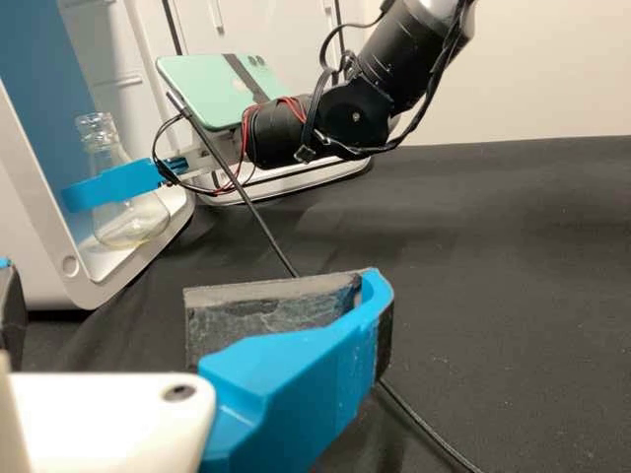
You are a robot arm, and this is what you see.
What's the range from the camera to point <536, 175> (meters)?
Its depth is about 0.553 meters.
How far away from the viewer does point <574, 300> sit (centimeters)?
Close to 33.5 centimeters.
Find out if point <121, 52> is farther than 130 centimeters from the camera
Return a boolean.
False
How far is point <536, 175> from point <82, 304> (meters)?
The distance is about 0.526 meters.
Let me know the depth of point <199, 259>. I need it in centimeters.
About 49.4 centimeters.
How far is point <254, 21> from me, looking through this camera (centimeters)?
Close to 54.7 centimeters.
